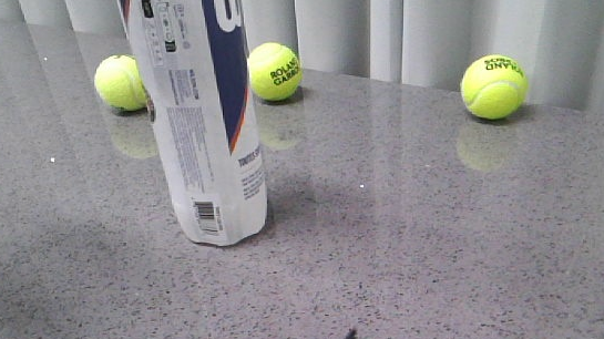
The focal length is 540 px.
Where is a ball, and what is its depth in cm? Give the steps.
Location: (493, 82)
Edge pixels: (477, 59), (509, 113)
Size in pixels = sqrt((509 - 477)^2 + (113 - 59)^2) = 63 px
True size ≈ 6.6 cm
Distance from the camera = focal length * true size / size in pixels = 540 * 6.6 / 63 = 56.6 cm
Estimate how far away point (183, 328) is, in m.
0.355
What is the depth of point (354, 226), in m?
0.445
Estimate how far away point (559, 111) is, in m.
0.622
